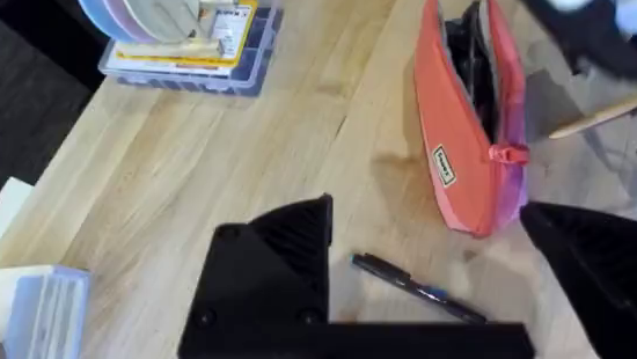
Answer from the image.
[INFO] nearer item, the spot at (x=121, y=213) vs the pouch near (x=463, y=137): The pouch near (x=463, y=137).
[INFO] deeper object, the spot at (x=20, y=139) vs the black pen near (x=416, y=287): The spot at (x=20, y=139).
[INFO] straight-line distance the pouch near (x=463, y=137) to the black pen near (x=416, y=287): 0.141 metres.
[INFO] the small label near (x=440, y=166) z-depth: 0.387 metres.
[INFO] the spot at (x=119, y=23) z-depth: 0.421 metres.
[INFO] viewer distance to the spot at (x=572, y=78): 0.433 metres.
